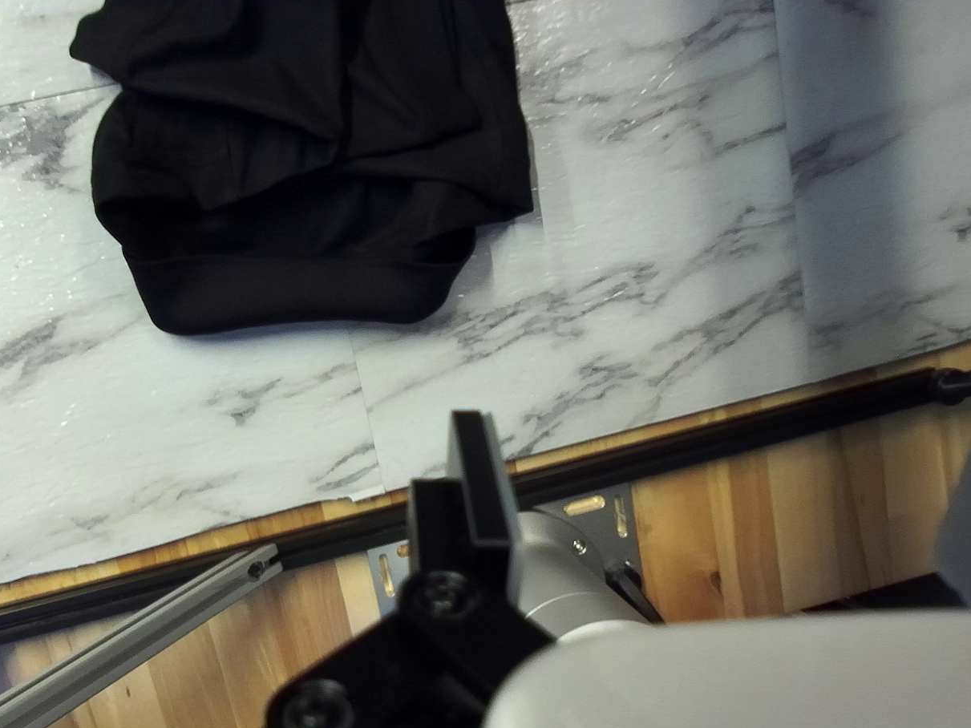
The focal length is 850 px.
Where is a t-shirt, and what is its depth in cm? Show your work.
Position in the image: (300, 283)
Opposite edges: (93, 167), (527, 143)
Span in the image = sqrt((527 - 93)^2 + (167 - 143)^2) = 435 px
Real span: about 25.2 cm
Depth = focal length * real span / span in the image = 850 * 25.2 / 435 = 49.2 cm
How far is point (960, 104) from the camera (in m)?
0.57
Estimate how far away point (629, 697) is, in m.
0.07
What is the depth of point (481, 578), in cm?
10.8
